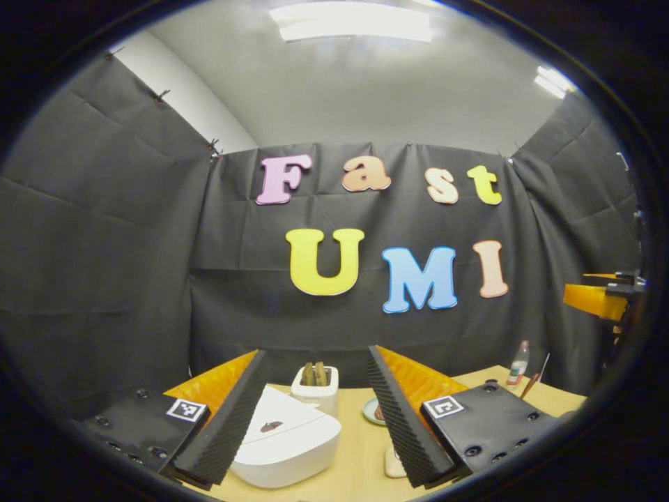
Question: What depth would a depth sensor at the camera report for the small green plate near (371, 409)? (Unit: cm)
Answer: 41.7

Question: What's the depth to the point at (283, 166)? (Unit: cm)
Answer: 76.4

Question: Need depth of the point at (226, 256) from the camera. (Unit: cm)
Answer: 69.6

